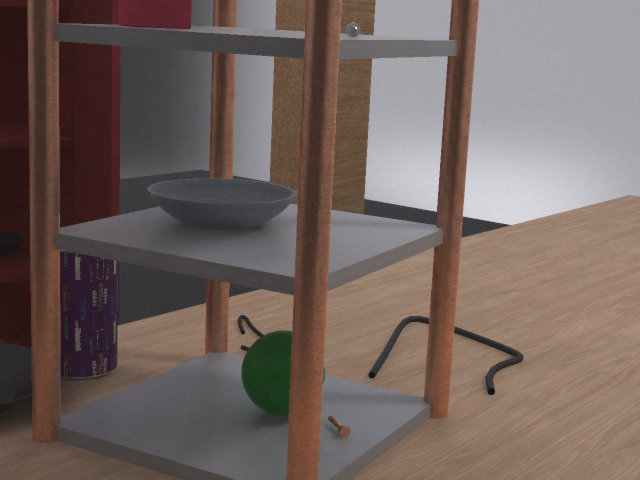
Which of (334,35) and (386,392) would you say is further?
(386,392)

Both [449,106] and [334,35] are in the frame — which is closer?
[334,35]

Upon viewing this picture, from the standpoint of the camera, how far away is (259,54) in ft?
2.160

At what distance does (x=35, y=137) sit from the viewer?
74.9 centimetres

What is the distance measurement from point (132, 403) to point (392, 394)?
21.8 centimetres

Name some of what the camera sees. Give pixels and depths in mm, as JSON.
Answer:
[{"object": "bowl", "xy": [221, 194], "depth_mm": 876}]

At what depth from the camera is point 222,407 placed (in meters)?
0.852

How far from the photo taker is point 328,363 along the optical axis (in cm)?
100.8

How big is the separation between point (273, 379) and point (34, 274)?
195 mm

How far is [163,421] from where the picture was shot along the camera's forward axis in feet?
2.682

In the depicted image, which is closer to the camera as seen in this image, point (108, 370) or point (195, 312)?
point (108, 370)

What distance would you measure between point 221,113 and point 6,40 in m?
1.524

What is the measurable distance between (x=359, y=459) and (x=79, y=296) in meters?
0.296

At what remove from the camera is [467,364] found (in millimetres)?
1025

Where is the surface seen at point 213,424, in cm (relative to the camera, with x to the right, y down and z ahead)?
(-8.2, 14.3, 81.6)

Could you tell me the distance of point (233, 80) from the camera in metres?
0.939

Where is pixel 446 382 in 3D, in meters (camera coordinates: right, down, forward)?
(0.105, 0.119, 0.878)

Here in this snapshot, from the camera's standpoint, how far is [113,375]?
948mm
